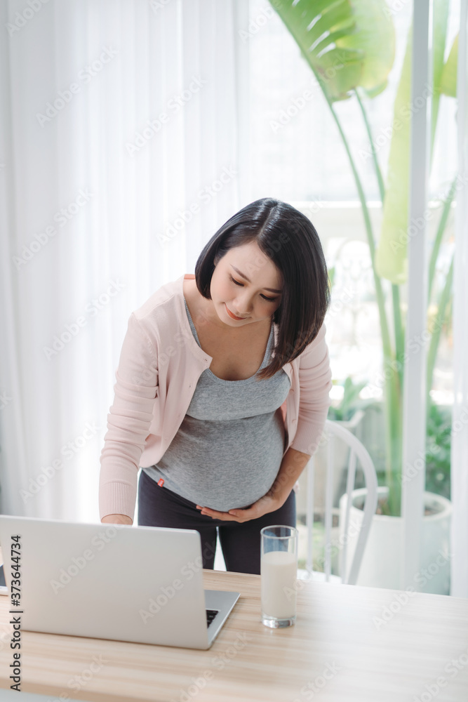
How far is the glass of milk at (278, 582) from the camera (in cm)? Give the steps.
Edges: (278, 525), (278, 627)
Physical size ≈ 15.8 cm
Apparent size = 627 − 525 = 102 px
Focal length ≈ 590 px
Depth = focal length × physical size / apparent size = 590 × 15.8 / 102 = 91.4 cm
